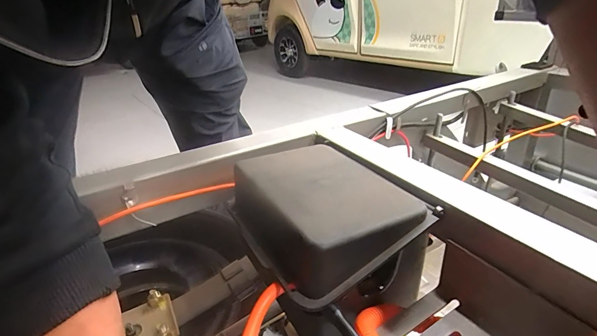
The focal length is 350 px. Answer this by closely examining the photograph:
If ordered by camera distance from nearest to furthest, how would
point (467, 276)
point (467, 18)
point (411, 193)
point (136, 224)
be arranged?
point (467, 276) → point (411, 193) → point (136, 224) → point (467, 18)

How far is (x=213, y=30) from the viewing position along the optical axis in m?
0.62

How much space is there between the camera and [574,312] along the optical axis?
220 mm

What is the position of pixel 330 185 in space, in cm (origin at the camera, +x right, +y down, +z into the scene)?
(3.0, 1.6, 32.2)

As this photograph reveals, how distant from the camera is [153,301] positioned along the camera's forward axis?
18.20 inches

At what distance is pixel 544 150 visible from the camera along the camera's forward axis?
2.506 feet

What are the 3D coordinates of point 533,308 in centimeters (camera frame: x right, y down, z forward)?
(16.2, 9.7, 24.2)

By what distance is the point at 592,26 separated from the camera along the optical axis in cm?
16.6

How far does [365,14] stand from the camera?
2.68 metres

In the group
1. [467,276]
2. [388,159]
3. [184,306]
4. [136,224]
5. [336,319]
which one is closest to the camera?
[336,319]

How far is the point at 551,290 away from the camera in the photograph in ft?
0.75

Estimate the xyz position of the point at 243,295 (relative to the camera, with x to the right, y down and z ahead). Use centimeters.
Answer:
(-7.4, 17.1, 46.9)

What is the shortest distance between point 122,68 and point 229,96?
0.20 meters

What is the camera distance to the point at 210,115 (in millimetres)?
644

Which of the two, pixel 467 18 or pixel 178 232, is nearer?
pixel 178 232

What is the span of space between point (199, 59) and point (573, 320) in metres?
0.59

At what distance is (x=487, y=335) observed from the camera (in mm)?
269

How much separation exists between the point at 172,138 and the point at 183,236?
0.26 metres

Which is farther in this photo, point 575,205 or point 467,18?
point 467,18

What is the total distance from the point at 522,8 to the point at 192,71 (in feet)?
2.27

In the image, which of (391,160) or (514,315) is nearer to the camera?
(514,315)

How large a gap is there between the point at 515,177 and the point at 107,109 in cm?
67.7

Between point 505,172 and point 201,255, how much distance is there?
0.48 metres
